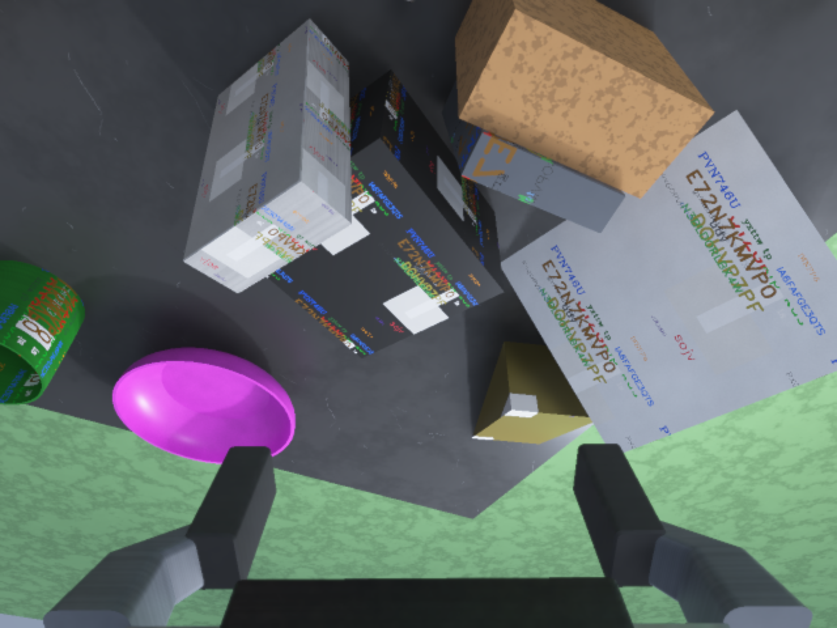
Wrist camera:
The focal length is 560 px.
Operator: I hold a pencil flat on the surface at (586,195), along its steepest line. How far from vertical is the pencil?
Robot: About 79 deg.
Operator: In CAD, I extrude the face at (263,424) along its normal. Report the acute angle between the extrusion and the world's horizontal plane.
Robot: About 56 deg.
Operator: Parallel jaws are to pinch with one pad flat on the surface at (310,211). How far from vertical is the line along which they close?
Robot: About 11 deg.
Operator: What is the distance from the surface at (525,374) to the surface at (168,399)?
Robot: About 283 millimetres.
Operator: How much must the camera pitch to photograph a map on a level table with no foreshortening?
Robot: About 45 deg.
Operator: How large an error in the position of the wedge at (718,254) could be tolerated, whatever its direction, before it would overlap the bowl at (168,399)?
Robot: About 181 millimetres.
